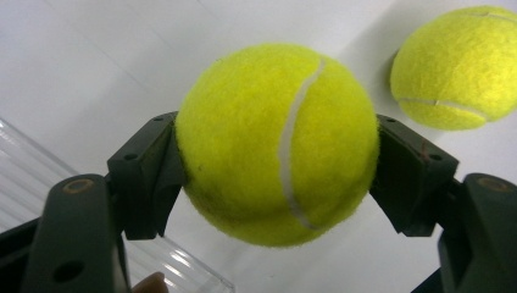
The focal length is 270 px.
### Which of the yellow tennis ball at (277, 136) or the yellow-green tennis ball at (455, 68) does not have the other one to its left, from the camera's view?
the yellow tennis ball

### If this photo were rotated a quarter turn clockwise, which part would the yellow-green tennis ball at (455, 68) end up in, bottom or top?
bottom

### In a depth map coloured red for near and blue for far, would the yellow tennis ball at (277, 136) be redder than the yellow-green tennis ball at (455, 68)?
yes

